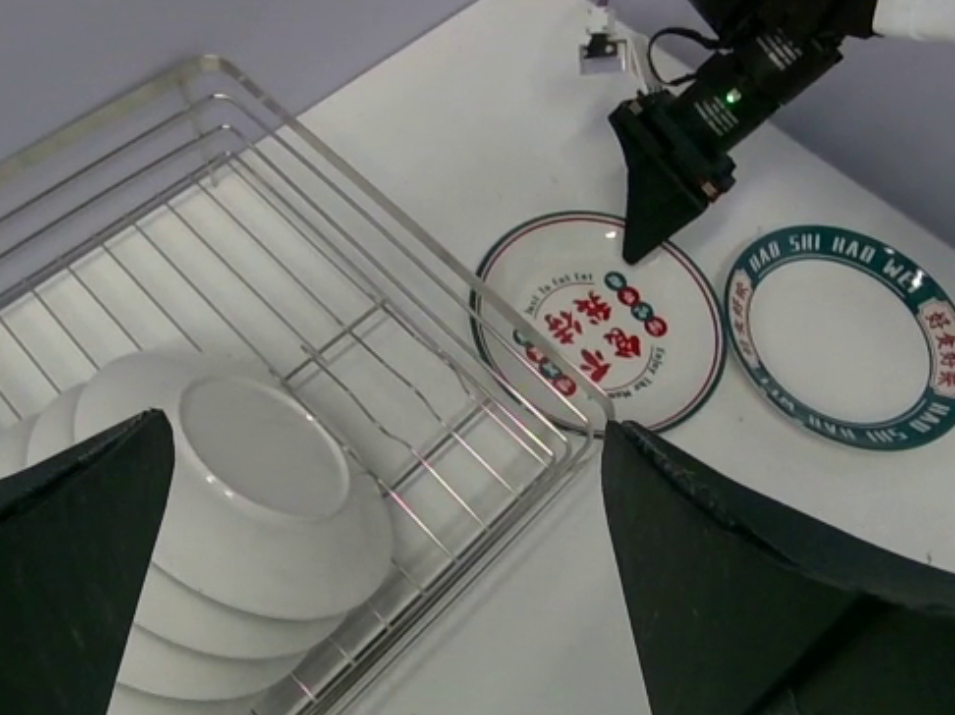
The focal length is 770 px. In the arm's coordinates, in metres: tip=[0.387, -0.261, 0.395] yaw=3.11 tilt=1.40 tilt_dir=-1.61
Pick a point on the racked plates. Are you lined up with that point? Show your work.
Racked plates: at (252, 494)
Going straight down, the gripper lands at: (368, 670)
Offset right in the image ≈ -0.063 m
Offset up in the image ≈ 0.068 m
Image right, in the arm's axes = (cos(yaw), sin(yaw)) = (cos(3.11), sin(3.11)) = (-1.000, 0.032)
Image up, in the arm's axes = (-sin(yaw), cos(yaw)) = (-0.032, -1.000)
Move = offset right × image right + offset up × image up = -0.063 × (-1.000, 0.032) + 0.068 × (-0.032, -1.000) = (0.061, -0.070) m
Goal = tip + move = (0.387, -0.261) + (0.061, -0.070) = (0.448, -0.331) m
Length of the move = √(0.061² + (-0.070)²) = 0.093 m
Lined up (within 0.02 m)? 0.093 ≥ 0.02, so no
